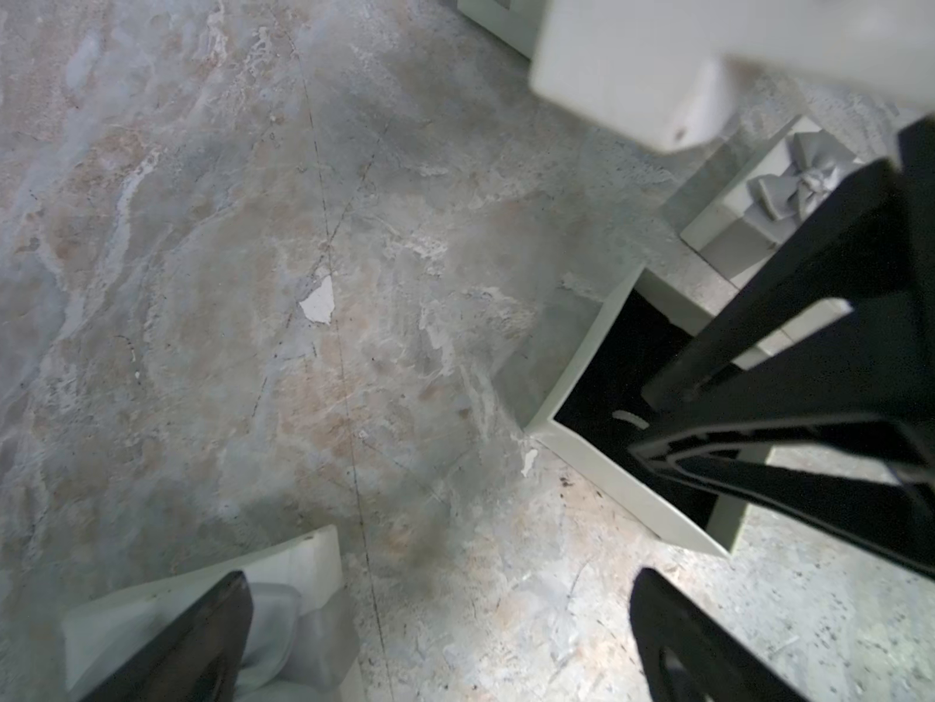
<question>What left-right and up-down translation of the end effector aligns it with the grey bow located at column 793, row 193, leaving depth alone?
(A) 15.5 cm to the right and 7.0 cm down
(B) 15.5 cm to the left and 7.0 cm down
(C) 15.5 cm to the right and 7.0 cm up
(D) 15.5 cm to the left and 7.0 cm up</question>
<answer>(C) 15.5 cm to the right and 7.0 cm up</answer>
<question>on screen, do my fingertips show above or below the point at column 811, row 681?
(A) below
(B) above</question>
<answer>(B) above</answer>
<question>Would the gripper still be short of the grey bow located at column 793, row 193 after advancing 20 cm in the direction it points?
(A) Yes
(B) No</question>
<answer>(B) No</answer>
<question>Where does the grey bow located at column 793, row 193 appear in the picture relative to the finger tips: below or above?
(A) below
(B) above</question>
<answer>(B) above</answer>
